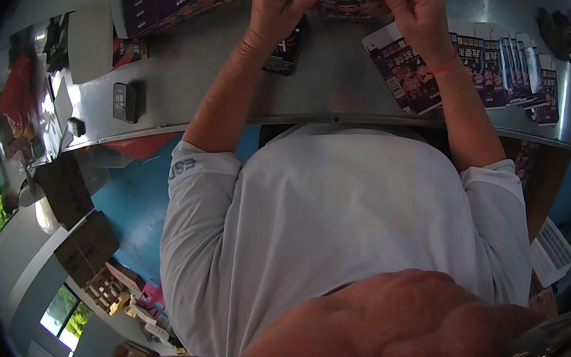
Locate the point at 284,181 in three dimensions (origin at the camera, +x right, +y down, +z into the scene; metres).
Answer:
(-0.001, 0.003, 0.219)

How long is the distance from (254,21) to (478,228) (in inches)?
13.02

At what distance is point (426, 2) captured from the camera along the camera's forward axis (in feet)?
0.422

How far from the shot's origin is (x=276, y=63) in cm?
30.7

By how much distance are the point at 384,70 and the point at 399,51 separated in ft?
0.133

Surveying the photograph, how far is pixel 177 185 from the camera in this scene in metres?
0.249

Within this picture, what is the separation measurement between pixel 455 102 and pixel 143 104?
1.992ft

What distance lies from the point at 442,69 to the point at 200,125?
308 millimetres

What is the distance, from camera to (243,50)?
0.232 m

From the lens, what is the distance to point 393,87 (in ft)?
0.958

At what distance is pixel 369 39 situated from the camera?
26.7 cm

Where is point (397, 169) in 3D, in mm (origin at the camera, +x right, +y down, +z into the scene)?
(115, -9, 206)

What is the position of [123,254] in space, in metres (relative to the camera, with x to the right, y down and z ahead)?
(-2.401, 1.093, 2.447)

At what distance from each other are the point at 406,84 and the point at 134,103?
553 mm

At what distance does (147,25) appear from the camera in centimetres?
23.1

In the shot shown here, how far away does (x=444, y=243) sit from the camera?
154 mm

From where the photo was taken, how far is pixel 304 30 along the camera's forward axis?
281 mm
